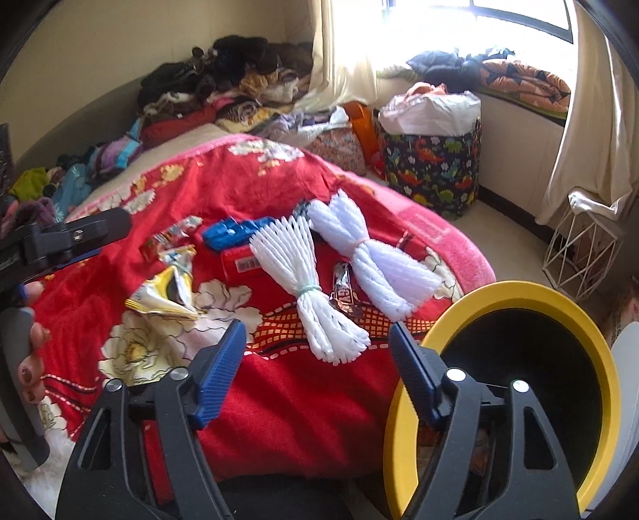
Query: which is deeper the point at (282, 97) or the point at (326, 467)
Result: Looks like the point at (282, 97).
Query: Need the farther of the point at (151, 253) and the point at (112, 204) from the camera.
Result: The point at (112, 204) is more distant.
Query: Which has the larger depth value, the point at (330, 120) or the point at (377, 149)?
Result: I'd go with the point at (377, 149).
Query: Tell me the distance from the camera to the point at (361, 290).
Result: I'd say 20.4 centimeters.
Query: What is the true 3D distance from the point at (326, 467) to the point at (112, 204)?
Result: Just about 66.0 centimeters.
